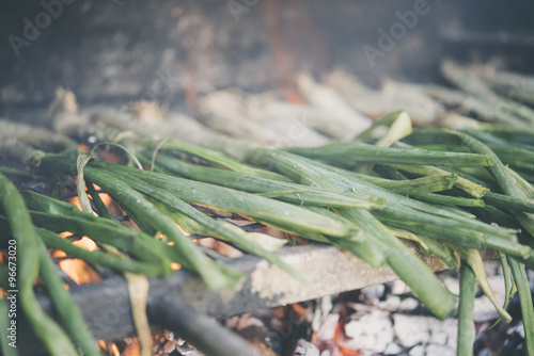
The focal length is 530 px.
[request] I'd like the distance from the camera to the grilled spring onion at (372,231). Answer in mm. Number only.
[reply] 414
